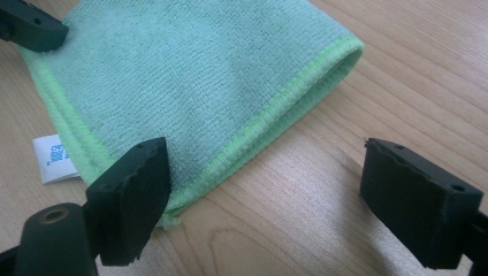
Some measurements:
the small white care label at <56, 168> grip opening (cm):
1.3
